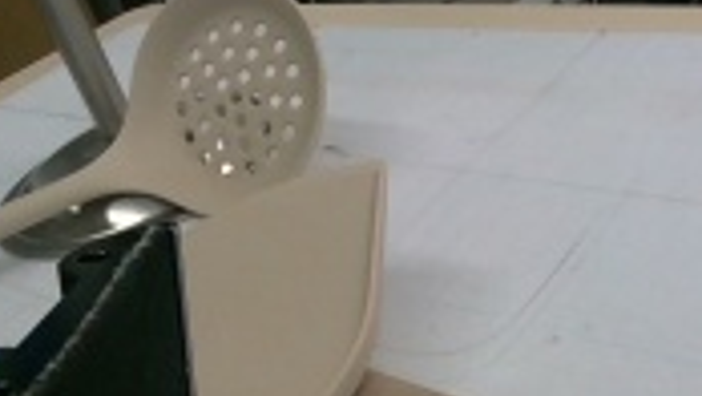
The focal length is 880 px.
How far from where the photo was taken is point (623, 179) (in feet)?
1.028

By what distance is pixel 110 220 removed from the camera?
0.397m

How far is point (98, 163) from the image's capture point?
395mm

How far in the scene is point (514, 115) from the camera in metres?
0.380

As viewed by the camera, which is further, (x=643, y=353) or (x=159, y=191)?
(x=159, y=191)

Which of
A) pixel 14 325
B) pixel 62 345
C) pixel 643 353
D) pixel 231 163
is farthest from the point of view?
pixel 231 163

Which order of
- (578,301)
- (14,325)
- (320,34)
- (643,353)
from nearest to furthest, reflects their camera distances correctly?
(643,353), (578,301), (14,325), (320,34)

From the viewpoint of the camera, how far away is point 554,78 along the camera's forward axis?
0.398m

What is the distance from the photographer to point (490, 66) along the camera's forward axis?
16.94 inches

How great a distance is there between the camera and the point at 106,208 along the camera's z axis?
0.404 metres

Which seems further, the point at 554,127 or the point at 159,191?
the point at 159,191

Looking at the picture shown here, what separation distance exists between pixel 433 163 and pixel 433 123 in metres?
0.037

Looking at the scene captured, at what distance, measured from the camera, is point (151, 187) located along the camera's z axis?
1.291 ft

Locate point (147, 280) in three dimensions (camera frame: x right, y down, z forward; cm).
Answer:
(-2.1, 0.9, 9.2)

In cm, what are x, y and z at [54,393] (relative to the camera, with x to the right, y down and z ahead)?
(-2.4, 1.6, 7.3)

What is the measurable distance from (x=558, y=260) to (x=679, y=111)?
0.330 feet

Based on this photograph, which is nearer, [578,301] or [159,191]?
[578,301]

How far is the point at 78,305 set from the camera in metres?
0.083

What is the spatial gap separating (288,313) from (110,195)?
0.169m

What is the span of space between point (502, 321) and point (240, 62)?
0.580 ft

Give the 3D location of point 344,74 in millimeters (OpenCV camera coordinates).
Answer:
(-2, -66, 476)

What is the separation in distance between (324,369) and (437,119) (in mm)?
188

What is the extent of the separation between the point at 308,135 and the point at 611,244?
0.426ft
